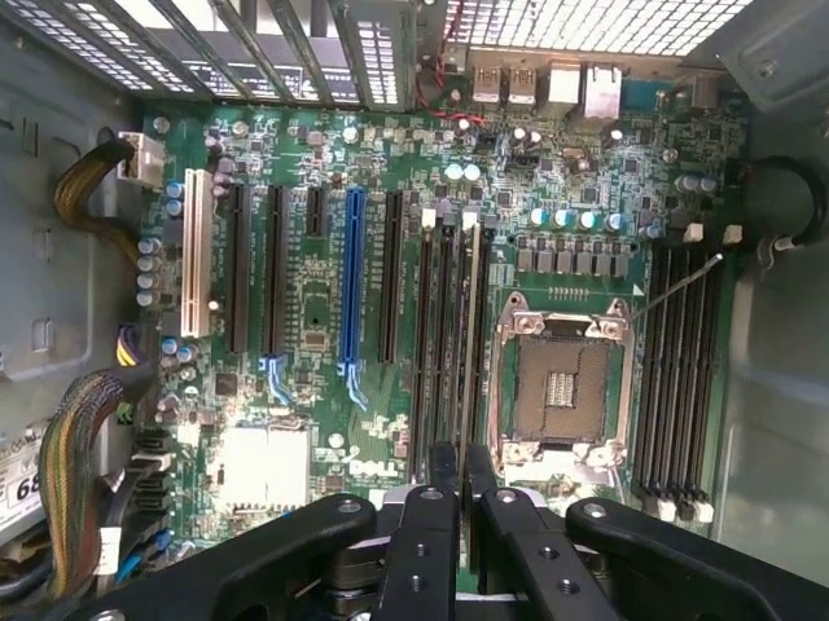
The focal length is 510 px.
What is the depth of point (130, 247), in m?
0.263
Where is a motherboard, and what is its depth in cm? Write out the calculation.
Location: (369, 285)
Edge pixels: (141, 322), (730, 304)
Size in the image = sqrt((730 - 141)^2 + (322 - 304)^2) = 589 px
Physical size: about 31.1 cm
Distance from the camera = focal length * physical size / size in the image = 510 * 31.1 / 589 = 26.9 cm
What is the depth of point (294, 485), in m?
0.275
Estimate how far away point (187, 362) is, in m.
0.275
